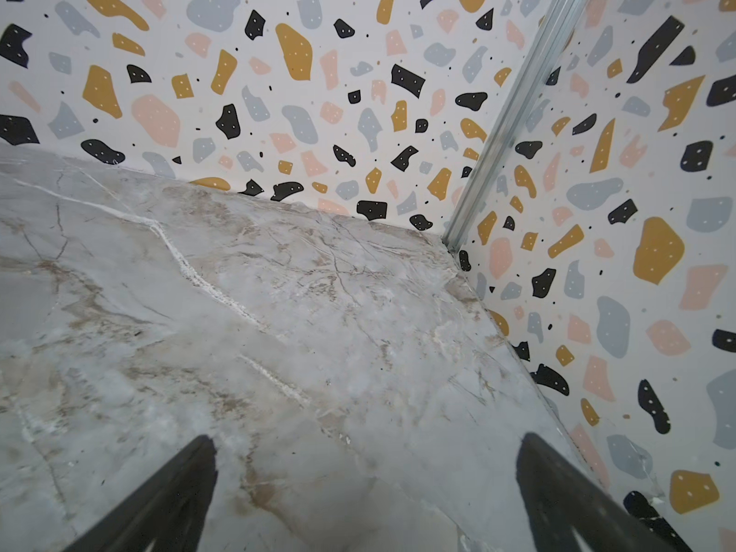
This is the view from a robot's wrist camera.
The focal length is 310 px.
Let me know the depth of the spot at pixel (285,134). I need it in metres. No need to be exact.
0.46 m

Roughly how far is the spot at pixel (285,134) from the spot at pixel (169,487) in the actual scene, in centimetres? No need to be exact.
47 cm

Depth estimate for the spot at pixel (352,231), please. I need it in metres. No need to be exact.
0.47 m

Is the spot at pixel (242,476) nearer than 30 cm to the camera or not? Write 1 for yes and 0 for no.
1

